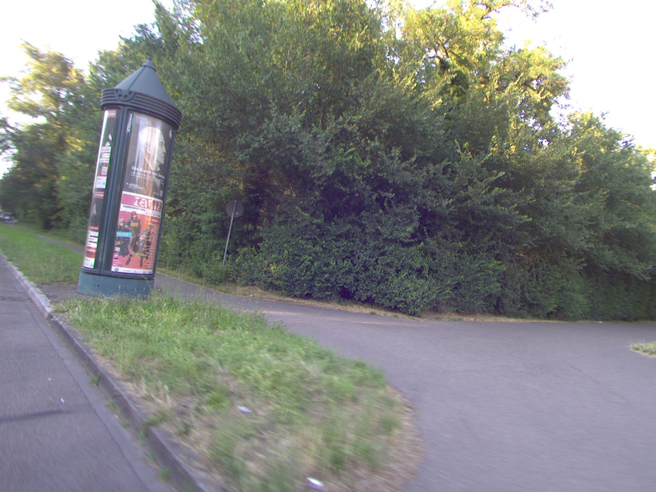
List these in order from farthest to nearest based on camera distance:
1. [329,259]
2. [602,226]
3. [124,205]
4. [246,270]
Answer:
[602,226], [246,270], [329,259], [124,205]

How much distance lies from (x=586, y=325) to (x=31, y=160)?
178 ft

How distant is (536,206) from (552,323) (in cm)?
750

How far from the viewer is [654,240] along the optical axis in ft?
71.5

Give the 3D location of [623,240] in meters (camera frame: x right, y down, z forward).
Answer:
(17.09, -0.32, 22.97)

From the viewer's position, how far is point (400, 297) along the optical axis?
475 inches

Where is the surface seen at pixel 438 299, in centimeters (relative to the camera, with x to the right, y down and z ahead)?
(355, 166, 1288)

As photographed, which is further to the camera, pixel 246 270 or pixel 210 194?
pixel 210 194

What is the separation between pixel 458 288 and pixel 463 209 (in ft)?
8.80

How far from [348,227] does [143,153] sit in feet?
19.5

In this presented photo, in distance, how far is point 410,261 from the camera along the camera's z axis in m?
12.2

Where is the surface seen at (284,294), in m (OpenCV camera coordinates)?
(-1.39, 1.52, 13.03)

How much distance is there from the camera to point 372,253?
1227 centimetres

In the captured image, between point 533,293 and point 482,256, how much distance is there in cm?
578

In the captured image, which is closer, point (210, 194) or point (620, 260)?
point (210, 194)

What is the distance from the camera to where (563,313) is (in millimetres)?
20553

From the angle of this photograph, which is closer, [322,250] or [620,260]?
[322,250]

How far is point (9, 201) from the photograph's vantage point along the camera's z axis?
154 ft

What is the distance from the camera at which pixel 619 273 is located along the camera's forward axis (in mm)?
26240

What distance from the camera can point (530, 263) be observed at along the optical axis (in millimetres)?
18077

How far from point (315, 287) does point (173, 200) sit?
9.14 metres

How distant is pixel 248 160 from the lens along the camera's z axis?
11.3 m

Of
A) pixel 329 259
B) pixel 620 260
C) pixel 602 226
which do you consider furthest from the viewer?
pixel 620 260
